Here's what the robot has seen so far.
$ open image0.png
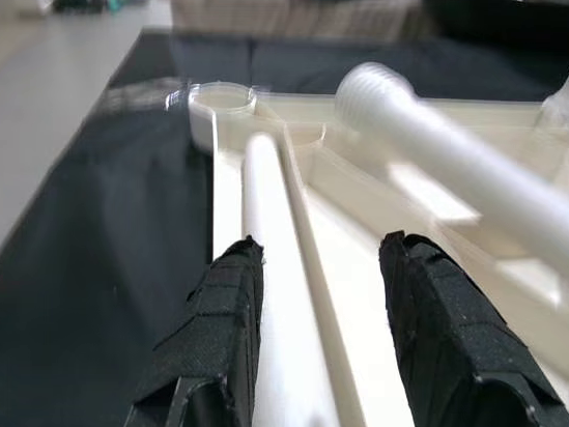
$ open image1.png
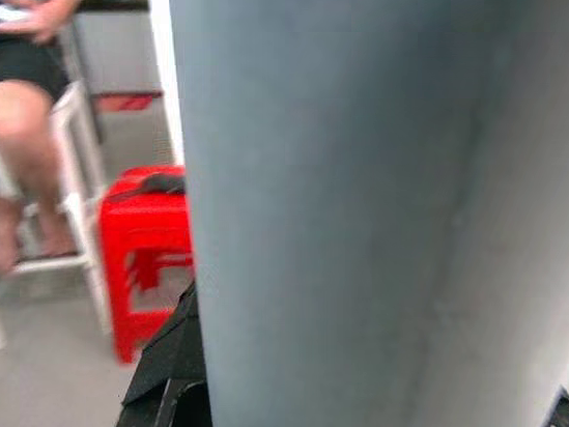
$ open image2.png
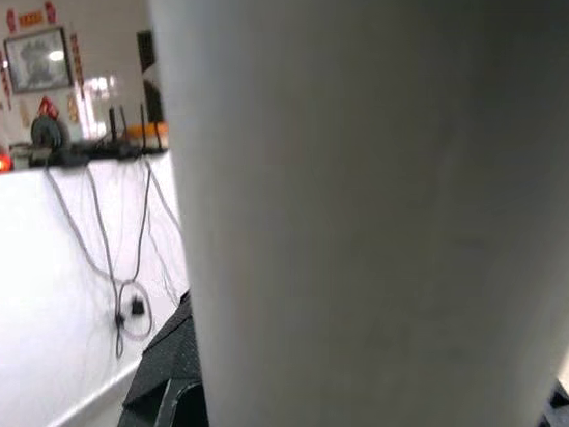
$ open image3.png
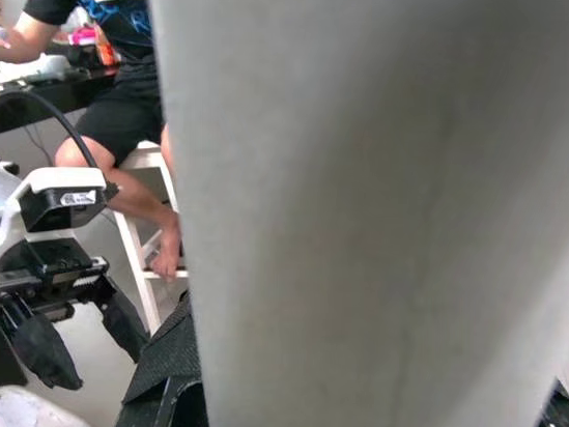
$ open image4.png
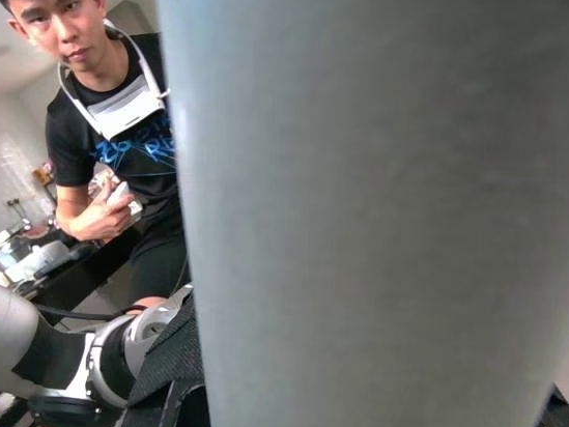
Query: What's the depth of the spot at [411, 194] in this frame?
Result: About 46 mm.
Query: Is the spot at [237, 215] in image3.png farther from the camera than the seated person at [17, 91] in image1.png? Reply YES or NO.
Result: NO.
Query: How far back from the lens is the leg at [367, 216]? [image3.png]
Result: About 47 mm.
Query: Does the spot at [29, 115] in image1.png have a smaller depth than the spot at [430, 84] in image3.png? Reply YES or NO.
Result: NO.
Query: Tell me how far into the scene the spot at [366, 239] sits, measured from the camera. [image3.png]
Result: About 47 mm.
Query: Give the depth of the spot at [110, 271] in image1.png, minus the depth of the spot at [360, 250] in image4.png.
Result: 957 mm.
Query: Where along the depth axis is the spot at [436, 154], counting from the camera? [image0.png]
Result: About 250 mm.
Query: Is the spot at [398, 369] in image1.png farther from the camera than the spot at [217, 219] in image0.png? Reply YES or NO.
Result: NO.
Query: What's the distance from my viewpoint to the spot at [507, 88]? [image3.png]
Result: About 42 mm.
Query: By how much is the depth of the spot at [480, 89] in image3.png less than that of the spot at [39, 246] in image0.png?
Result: 201 mm.
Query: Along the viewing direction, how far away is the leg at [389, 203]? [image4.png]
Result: About 46 mm.
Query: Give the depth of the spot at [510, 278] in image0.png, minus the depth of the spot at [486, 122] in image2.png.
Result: 171 mm.
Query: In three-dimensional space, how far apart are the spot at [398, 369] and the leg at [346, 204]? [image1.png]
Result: About 23 mm.
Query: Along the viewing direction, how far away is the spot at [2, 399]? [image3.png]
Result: About 371 mm.
